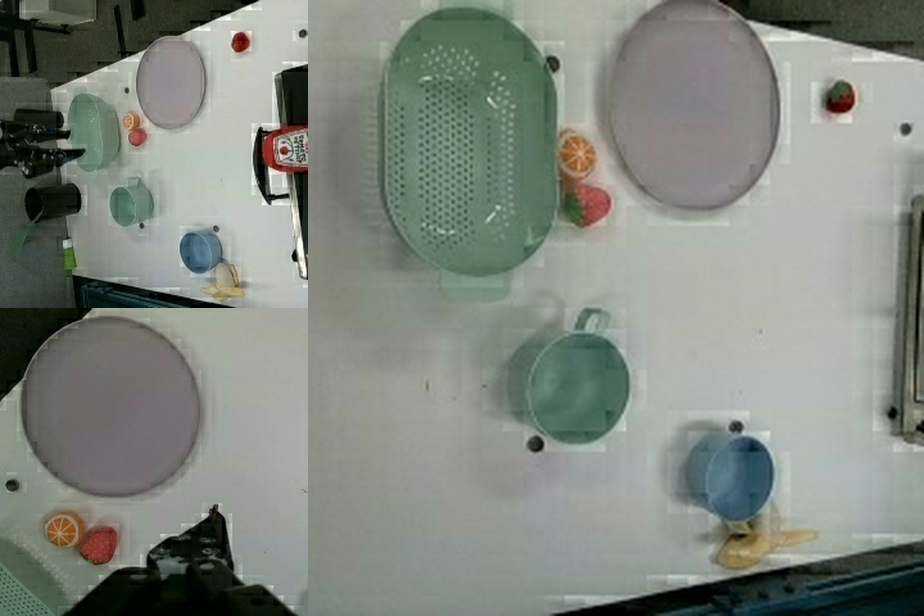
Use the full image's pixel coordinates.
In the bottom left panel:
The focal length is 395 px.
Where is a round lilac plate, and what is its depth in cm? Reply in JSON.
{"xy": [110, 404], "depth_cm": 50.4}
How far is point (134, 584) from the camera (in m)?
0.100
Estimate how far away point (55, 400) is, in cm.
49.5
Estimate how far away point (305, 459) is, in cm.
53.1
